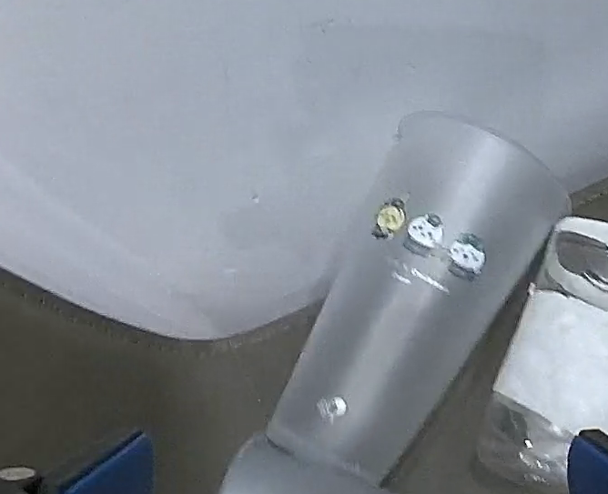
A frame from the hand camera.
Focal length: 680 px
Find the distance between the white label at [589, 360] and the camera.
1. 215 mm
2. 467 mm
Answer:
1
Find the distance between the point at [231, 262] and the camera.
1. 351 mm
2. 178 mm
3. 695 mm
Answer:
1
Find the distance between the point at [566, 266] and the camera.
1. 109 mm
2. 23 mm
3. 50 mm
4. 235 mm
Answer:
4
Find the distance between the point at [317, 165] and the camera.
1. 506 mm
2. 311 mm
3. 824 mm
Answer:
2
